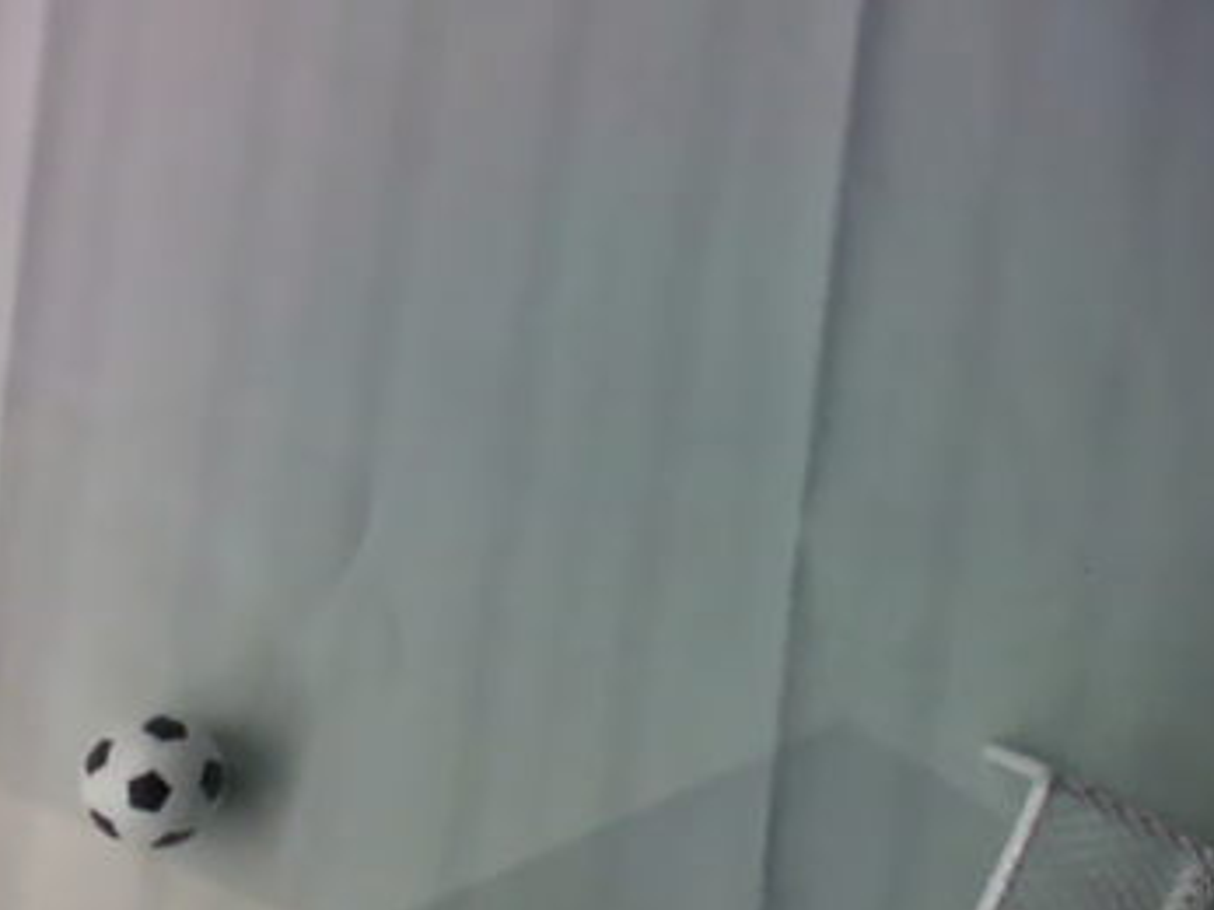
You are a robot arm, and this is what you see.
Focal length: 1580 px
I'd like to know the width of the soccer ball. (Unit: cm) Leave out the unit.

3.5

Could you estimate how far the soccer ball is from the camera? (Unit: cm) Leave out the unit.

39.5

